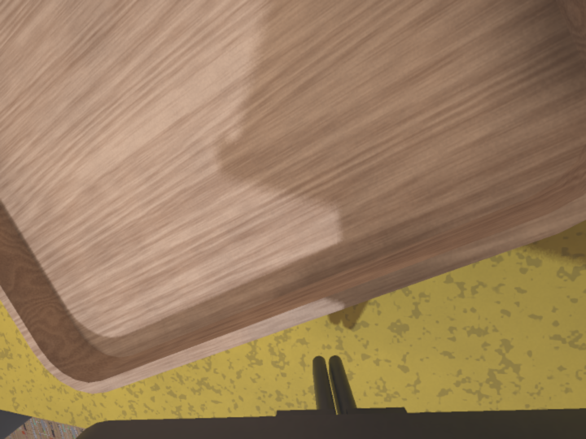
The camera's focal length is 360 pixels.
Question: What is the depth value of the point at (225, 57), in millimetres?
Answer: 131 millimetres

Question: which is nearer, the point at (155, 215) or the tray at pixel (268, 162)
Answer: the tray at pixel (268, 162)

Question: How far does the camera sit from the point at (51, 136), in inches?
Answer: 6.5 inches

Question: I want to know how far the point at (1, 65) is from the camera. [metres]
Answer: 0.164 metres

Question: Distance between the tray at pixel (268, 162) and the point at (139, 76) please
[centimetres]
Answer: 6.3 centimetres

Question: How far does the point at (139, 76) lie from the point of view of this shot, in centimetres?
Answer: 14.4 centimetres

